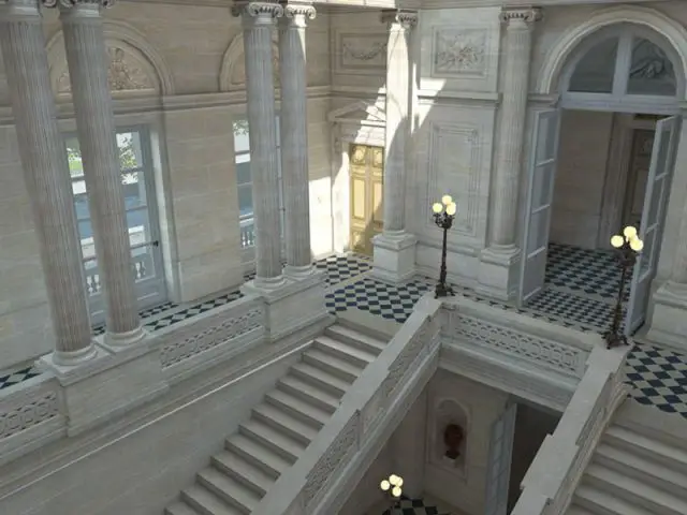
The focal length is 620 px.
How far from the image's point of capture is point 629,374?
28.2ft

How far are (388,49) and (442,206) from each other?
9.64 feet

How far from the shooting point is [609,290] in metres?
11.5

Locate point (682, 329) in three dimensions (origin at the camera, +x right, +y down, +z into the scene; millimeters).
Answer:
(4966, 1062, 9070)

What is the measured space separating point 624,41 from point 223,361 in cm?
749

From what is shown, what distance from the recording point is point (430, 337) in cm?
919

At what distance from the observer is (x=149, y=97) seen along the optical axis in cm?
952

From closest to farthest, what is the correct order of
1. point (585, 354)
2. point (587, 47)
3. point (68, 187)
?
point (68, 187) < point (585, 354) < point (587, 47)

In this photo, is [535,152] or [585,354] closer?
[585,354]

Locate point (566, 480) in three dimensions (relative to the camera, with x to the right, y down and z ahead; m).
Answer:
(2.47, 2.47, 6.87)

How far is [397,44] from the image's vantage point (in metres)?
10.8

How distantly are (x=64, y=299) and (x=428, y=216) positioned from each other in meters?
6.75

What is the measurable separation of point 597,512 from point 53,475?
623 cm

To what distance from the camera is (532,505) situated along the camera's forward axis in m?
6.46

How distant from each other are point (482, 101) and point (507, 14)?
140 centimetres

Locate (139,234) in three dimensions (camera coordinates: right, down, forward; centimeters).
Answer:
(-340, -38, 1029)

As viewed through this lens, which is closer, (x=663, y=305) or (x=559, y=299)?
(x=663, y=305)

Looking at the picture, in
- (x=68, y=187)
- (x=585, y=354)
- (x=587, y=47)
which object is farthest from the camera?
(x=587, y=47)

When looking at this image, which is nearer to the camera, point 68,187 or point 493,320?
point 68,187

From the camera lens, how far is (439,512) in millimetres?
11273

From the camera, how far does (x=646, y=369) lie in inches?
341

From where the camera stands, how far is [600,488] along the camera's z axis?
739cm

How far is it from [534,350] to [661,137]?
3.43m
